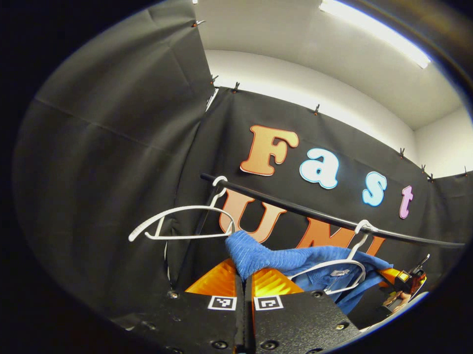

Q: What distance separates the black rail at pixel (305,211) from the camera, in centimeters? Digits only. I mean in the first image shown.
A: 26.8
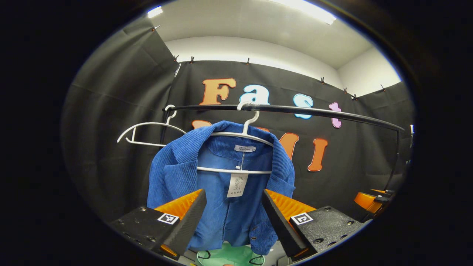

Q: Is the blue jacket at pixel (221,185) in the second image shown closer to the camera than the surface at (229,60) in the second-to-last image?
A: yes
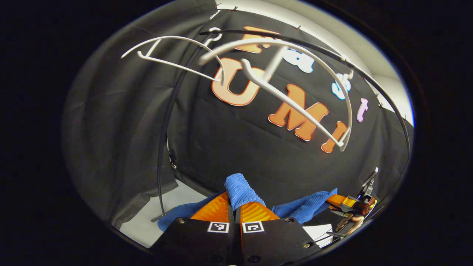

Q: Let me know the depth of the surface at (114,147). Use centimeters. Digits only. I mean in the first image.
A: 43.0
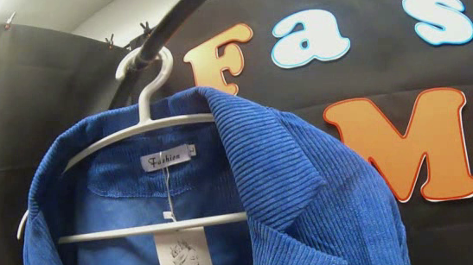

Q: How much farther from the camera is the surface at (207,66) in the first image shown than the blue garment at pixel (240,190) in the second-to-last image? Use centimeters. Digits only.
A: 67.5
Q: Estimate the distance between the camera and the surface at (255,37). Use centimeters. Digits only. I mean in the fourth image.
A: 88.9
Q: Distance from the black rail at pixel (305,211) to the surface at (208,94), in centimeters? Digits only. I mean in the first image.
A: 117.1
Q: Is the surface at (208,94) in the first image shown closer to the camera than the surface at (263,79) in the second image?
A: no
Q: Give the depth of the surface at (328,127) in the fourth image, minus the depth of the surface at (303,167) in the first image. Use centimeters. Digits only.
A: -10.4
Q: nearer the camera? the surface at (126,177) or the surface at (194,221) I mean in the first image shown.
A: surface at (126,177)
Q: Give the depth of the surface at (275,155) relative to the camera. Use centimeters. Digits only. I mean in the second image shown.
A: 25.8
